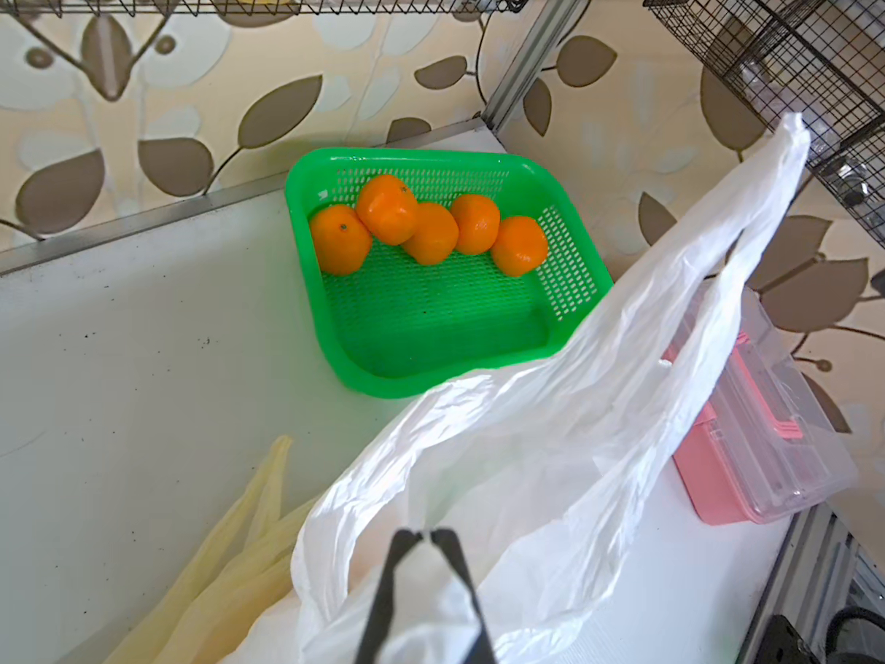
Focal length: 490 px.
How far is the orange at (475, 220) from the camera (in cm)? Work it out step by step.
Real size: about 7.0 cm
Edge pixels: (472, 195), (481, 253)
Apparent size = sqrt((481 - 472)^2 + (253 - 195)^2) = 59 px
Depth = focal length * real size / apparent size = 490 * 7.0 / 59 = 58.1 cm
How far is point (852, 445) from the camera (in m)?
0.653
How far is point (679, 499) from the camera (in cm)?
59.9
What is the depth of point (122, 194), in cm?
49.5
